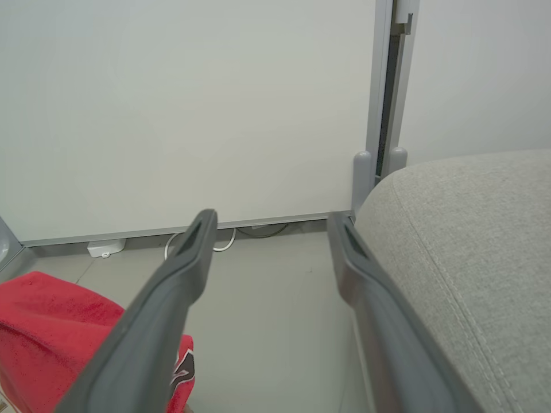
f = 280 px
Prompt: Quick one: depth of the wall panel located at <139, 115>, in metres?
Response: 0.581 m

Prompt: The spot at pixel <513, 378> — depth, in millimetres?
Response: 151 mm

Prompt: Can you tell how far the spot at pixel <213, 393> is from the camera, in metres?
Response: 0.478 m

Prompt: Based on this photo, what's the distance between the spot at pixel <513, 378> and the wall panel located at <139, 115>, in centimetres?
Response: 66.5 cm

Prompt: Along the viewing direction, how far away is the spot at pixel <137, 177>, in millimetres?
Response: 662 mm

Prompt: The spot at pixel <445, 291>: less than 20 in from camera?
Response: yes

